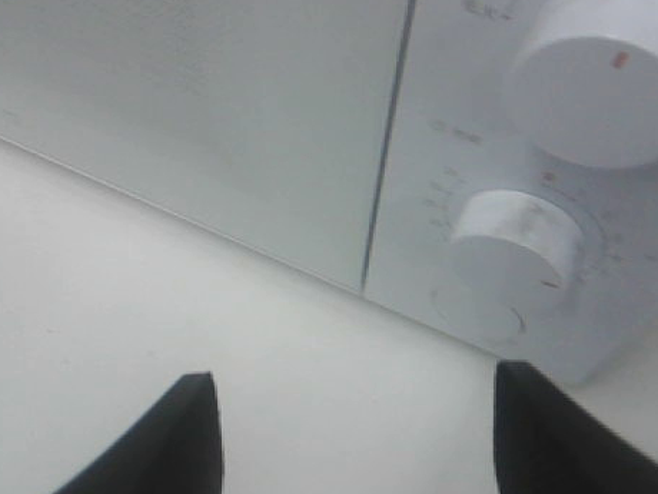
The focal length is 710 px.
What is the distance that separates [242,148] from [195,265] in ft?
0.318

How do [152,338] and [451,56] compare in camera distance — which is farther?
[152,338]

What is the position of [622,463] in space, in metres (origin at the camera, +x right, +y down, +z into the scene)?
(0.035, 0.025, 0.085)

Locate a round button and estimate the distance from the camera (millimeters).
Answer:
[481,321], 270 millimeters

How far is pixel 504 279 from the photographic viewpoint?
0.671ft

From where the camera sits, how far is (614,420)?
0.296 meters

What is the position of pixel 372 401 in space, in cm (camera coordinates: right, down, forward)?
(1.8, 6.4, 29.8)

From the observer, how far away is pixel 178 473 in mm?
95

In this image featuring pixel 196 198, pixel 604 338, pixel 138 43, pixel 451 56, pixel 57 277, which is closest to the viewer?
pixel 451 56

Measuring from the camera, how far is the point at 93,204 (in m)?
0.338

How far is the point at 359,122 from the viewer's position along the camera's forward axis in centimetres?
20.1

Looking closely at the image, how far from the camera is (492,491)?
0.926 feet

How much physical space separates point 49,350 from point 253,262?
0.092 metres

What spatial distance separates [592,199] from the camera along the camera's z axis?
185 millimetres

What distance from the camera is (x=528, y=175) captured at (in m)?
0.188

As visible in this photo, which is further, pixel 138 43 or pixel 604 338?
pixel 604 338

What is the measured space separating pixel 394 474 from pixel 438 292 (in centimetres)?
7.6

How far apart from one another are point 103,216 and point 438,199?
18.2 centimetres
